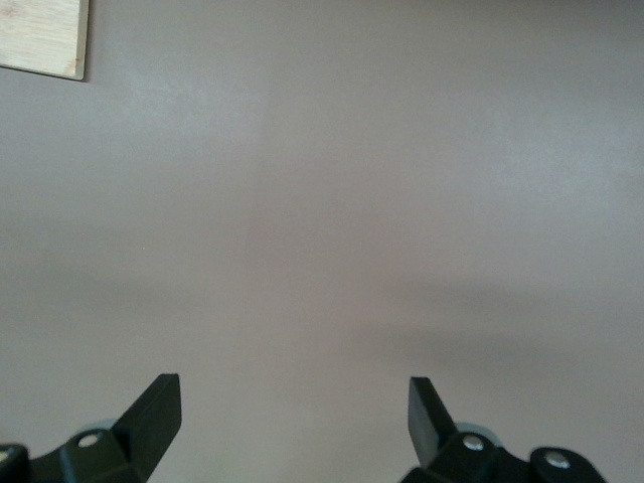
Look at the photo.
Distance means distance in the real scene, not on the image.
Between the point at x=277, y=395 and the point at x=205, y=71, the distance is 45cm.
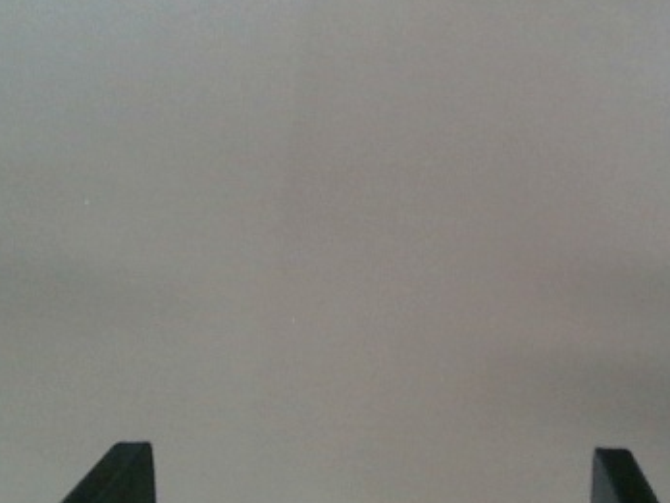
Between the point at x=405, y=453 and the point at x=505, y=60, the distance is 30cm.
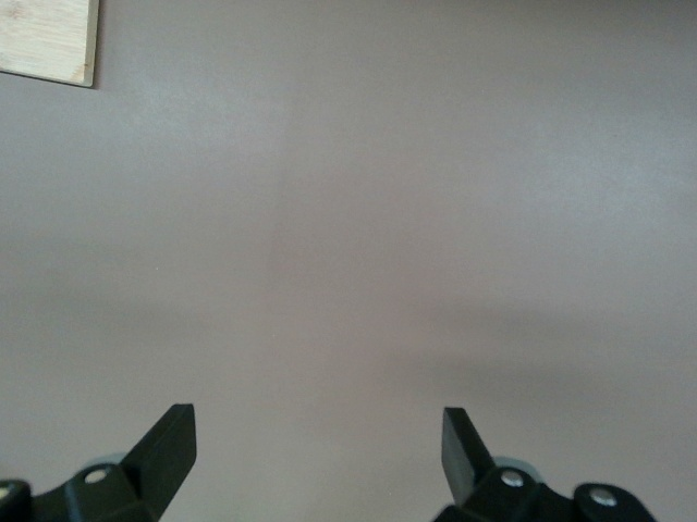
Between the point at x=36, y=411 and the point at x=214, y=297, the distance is 30cm.
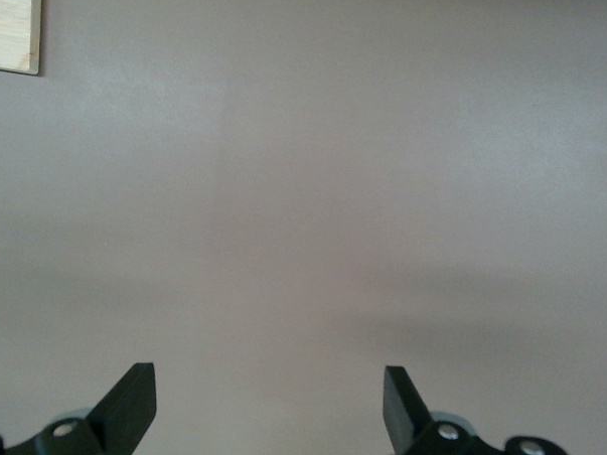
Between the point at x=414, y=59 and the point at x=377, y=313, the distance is 33cm.
